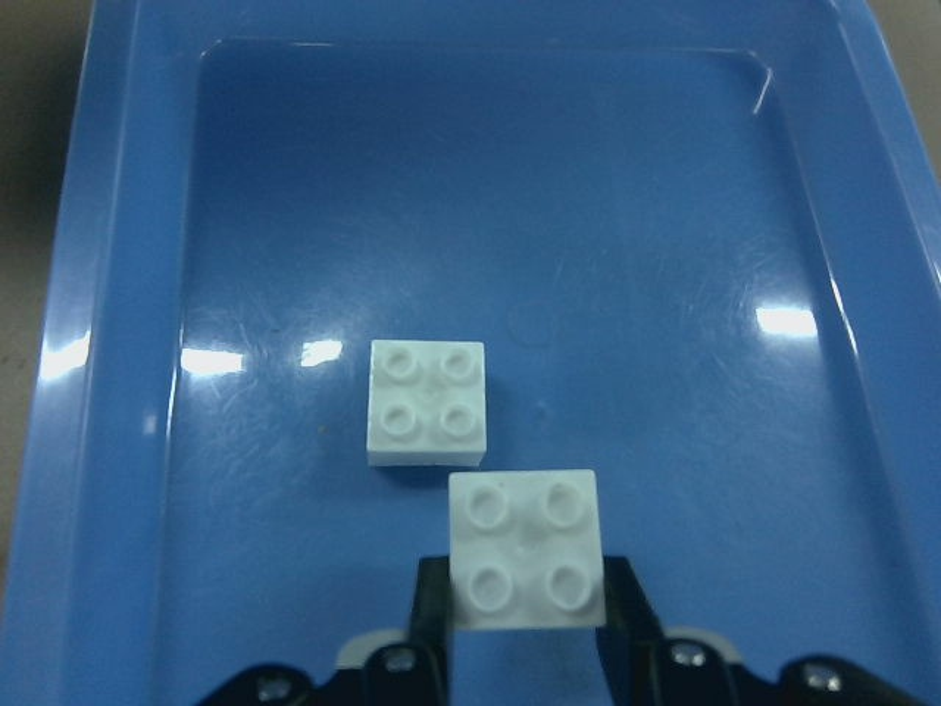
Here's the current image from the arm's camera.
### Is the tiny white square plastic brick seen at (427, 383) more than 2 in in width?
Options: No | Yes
No

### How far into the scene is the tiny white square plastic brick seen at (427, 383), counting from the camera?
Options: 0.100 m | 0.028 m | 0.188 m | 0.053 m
0.188 m

